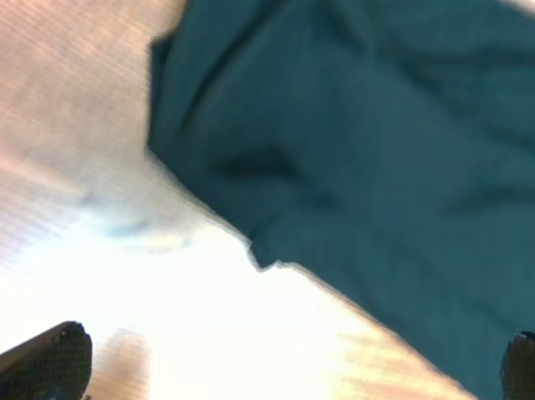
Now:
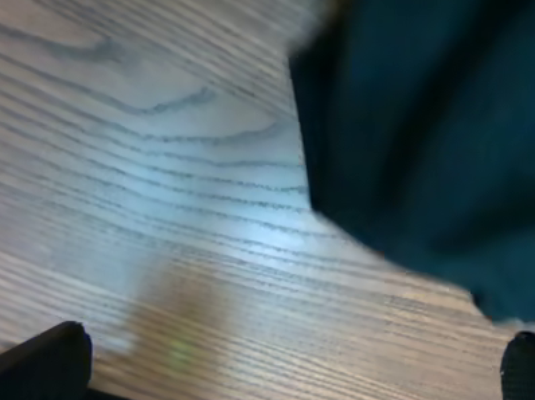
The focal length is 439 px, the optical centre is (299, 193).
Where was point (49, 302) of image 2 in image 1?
hidden
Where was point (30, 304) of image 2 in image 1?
out of view
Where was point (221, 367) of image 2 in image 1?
out of view
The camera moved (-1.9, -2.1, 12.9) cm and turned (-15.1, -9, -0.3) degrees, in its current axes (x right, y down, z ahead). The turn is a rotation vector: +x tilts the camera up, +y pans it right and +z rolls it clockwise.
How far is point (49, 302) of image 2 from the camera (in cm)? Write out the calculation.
Match in image 1: hidden, so can't triangulate
Estimated depth: about 22.4 cm
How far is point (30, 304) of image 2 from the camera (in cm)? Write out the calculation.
Match in image 1: out of view, so can't triangulate
Estimated depth: about 22.4 cm
